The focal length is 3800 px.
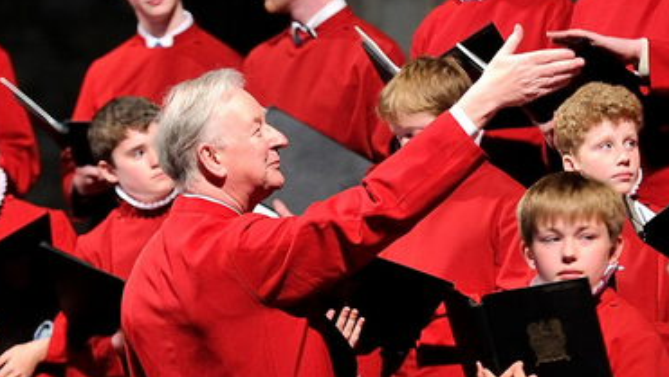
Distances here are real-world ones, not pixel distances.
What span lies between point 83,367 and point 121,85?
8.12ft

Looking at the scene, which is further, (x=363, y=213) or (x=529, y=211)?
(x=529, y=211)

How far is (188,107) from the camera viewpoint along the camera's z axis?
7.52 meters

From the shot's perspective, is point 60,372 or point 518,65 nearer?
point 518,65

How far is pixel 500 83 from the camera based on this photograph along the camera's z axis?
6974mm

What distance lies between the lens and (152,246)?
7.59 m

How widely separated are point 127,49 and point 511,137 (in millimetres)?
2590

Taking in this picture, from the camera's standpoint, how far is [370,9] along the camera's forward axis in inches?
622

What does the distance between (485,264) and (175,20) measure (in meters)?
3.31

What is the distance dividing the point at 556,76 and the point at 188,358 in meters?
0.97

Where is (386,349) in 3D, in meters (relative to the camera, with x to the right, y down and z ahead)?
(0.12, 0.38, 9.01)

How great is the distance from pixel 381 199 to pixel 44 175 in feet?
50.2

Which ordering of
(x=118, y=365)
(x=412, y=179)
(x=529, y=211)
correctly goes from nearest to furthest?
(x=412, y=179) → (x=529, y=211) → (x=118, y=365)

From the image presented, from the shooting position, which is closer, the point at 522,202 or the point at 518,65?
the point at 518,65

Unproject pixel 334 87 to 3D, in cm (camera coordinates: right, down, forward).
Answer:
(0, -31, 1159)

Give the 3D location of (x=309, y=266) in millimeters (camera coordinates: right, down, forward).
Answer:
(-47, 144, 7046)

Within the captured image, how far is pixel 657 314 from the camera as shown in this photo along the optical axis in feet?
30.7

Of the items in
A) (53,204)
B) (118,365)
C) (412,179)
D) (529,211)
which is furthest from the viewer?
(53,204)

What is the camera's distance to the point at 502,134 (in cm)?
1051

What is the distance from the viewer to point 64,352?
10453 millimetres

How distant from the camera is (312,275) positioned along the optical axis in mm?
7057

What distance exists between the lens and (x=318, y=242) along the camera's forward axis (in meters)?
7.00

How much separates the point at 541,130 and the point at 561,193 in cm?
189
